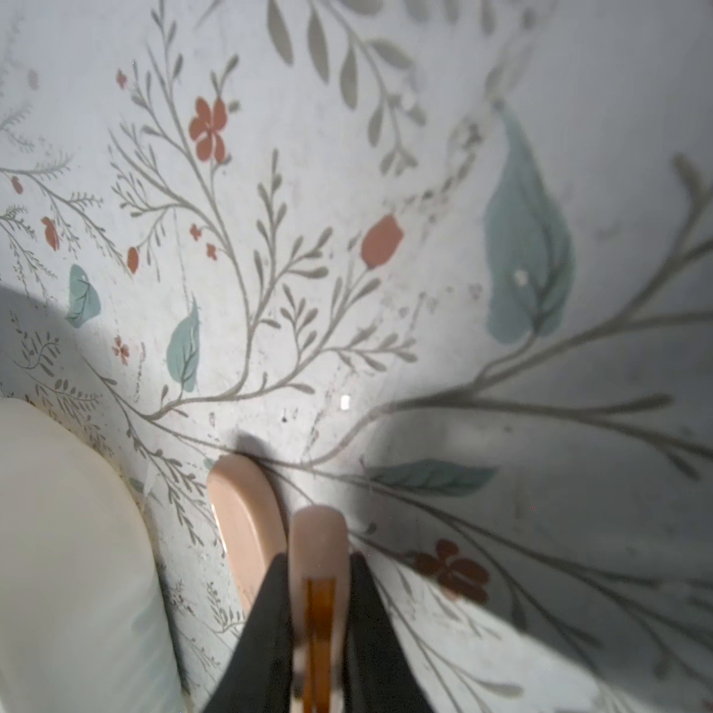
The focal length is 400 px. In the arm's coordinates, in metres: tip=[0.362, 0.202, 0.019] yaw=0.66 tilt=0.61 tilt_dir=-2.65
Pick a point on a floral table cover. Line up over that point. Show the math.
Floral table cover: at (492, 258)
Spot straight below the gripper: (350, 544)
Gap right in the picture ~ 0.025 m
Gap up in the picture ~ 0.071 m
Picture right, in the arm's axes = (cos(yaw), sin(yaw)) = (cos(0.66), sin(0.66)) = (0.790, 0.613)
Picture up, in the arm's axes = (-sin(yaw), cos(yaw)) = (-0.613, 0.790)
Move = gap right * picture right + gap up * picture up = 0.025 * (0.790, 0.613) + 0.071 * (-0.613, 0.790) = (-0.024, 0.071) m
Goal = tip + move = (0.362, 0.202) + (-0.024, 0.071) = (0.338, 0.273) m
Length of the move = sqrt((-0.024)**2 + 0.071**2) = 0.075 m
Lined up before moving (within 0.02 m)? 0.075 >= 0.02, so no
